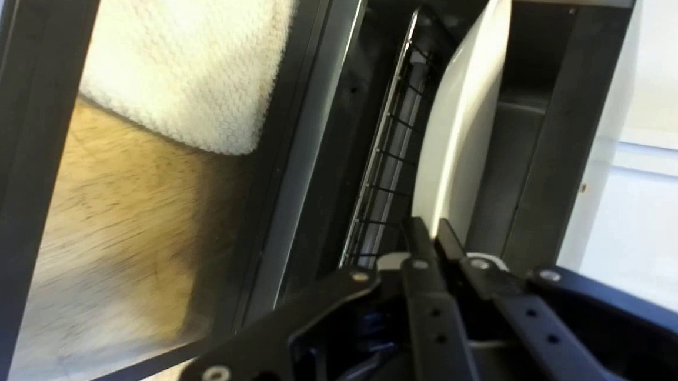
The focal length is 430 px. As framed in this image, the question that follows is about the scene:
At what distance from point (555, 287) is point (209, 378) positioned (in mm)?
88

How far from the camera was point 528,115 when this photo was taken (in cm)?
42.6

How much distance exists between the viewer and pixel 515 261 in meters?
0.233

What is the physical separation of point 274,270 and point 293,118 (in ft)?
0.354

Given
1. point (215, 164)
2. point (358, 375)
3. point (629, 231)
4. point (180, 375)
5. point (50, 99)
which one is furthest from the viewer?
point (629, 231)

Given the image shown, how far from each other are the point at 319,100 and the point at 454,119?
151 millimetres

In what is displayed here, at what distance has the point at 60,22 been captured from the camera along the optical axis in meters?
0.148

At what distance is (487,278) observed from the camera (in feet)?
0.390

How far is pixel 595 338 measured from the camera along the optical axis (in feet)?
0.348

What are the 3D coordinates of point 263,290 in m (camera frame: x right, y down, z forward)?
(-0.054, 0.071, 0.310)

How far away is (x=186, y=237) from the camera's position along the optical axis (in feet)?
0.927

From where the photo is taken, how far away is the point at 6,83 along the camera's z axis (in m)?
0.141

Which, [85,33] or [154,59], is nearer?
[85,33]

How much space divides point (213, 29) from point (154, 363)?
0.639 ft

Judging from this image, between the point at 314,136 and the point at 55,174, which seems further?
the point at 314,136

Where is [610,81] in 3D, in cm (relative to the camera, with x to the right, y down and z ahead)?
(14.0, -5.6, 22.0)

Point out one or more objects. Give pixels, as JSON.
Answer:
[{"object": "plate", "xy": [464, 123]}]

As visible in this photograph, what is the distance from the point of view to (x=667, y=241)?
3.447ft
